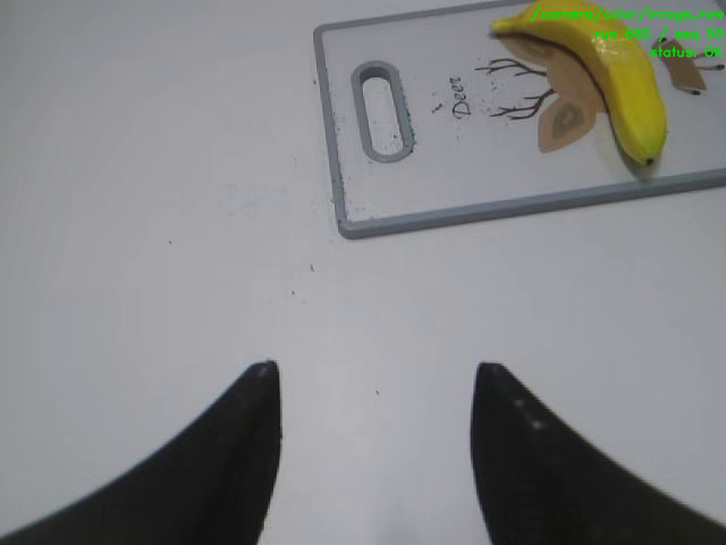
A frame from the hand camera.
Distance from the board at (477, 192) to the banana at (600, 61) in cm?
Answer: About 13.9 cm, straight-line.
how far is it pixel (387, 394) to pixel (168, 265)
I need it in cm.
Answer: Just about 18.6 cm.
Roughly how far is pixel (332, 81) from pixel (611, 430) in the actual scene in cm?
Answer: About 33.8 cm.
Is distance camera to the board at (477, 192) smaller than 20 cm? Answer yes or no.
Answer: No.
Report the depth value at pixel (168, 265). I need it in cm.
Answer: I'd estimate 40.5 cm.
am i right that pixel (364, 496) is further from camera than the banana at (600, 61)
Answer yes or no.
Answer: No.
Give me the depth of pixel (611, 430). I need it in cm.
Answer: 31.9 cm or so.
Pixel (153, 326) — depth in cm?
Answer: 38.2 cm or so.
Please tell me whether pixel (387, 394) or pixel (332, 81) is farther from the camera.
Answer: Pixel (332, 81) is further away.
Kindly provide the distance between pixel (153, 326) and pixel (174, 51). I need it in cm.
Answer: ~27.8 cm
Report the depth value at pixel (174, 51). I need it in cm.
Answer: Roughly 52.2 cm.
